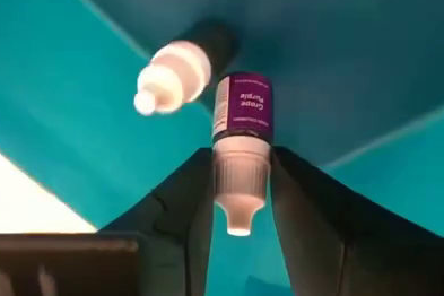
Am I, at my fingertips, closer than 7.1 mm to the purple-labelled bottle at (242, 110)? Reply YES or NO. NO
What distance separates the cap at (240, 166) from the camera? About 97 mm.
